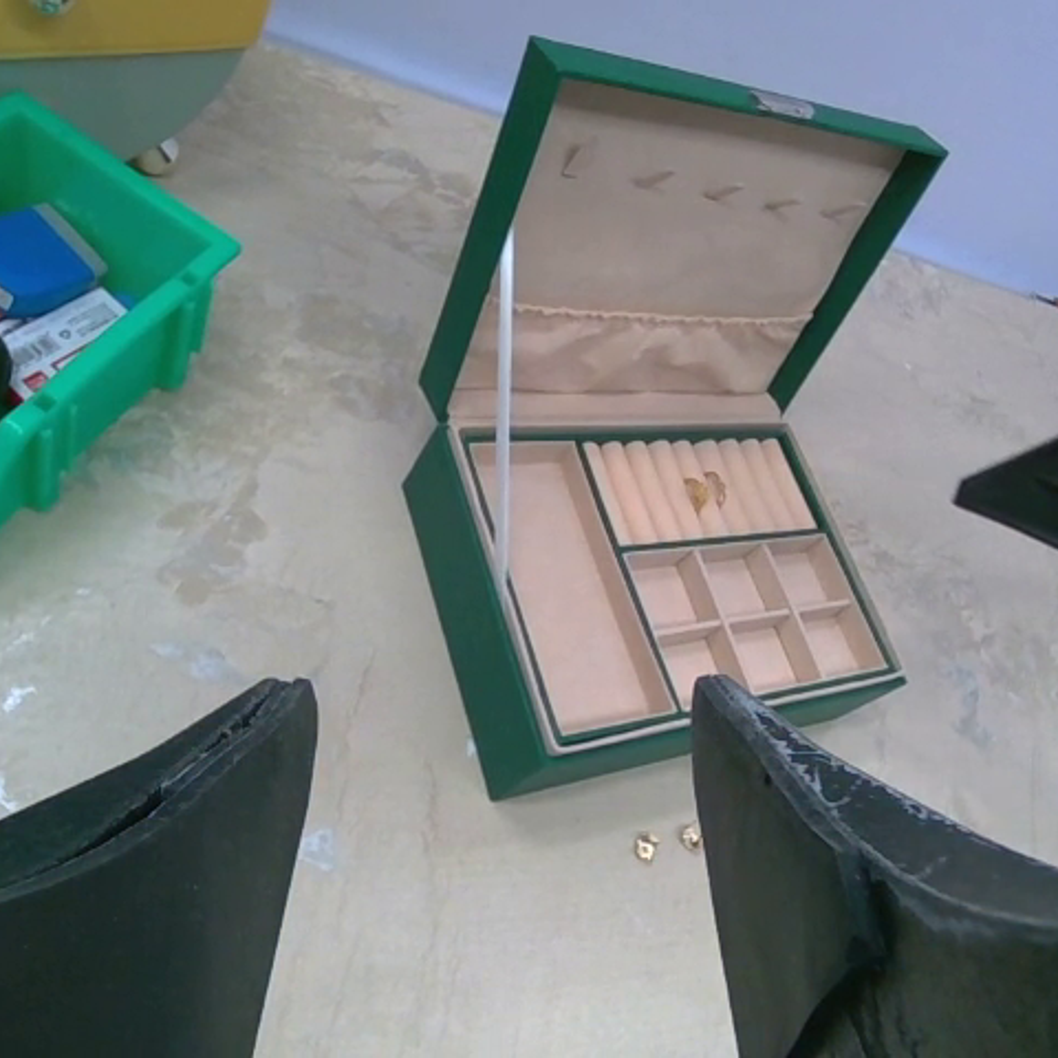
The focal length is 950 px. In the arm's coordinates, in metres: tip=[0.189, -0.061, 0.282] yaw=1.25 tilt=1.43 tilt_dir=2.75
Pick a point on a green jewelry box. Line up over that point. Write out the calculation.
Green jewelry box: at (708, 199)
Where the gripper would land: (227, 967)
Gap right in the image ≈ 0.137 m
Gap up in the image ≈ 0.316 m
Image right, in the arm's axes = (cos(yaw), sin(yaw)) = (cos(1.25), sin(1.25)) = (0.315, 0.949)
Image up, in the arm's axes = (-sin(yaw), cos(yaw)) = (-0.949, 0.315)
Move = gap right × image right + gap up × image up = 0.137 × (0.315, 0.949) + 0.316 × (-0.949, 0.315) = (-0.257, 0.230) m
New position = tip + move = (0.189, -0.061) + (-0.257, 0.230) = (-0.068, 0.169) m
Length of the move = √((-0.257)² + 0.230²) = 0.345 m
Already lined up (within 0.02 m)? 0.345 ≥ 0.02, so no
